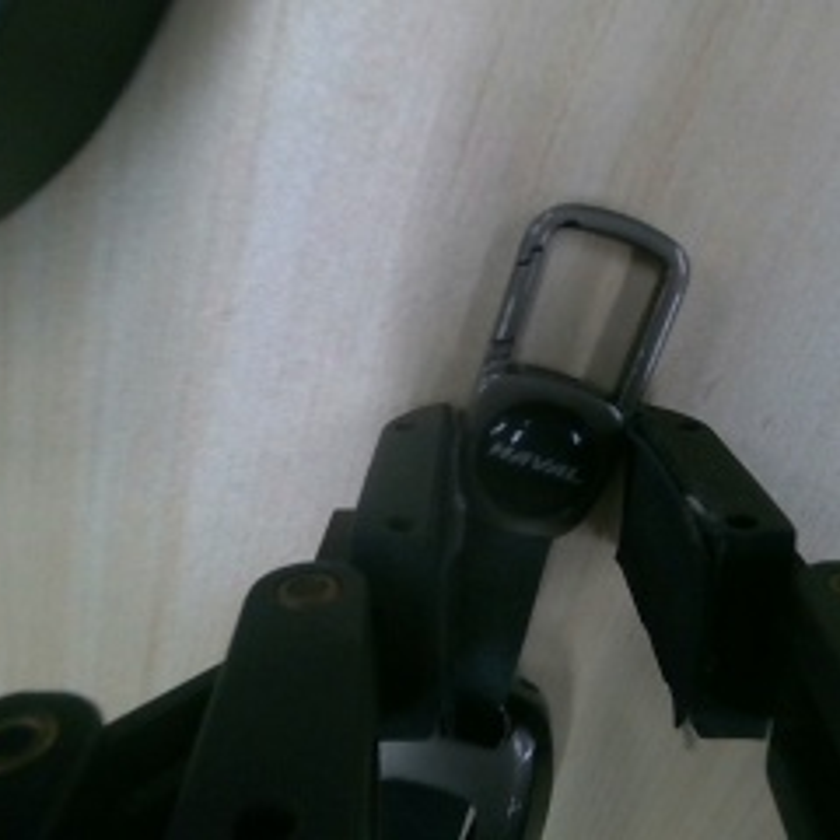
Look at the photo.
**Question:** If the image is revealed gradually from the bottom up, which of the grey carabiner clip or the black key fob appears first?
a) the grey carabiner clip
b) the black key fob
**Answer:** b)

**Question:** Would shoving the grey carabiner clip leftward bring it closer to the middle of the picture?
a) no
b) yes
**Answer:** b)

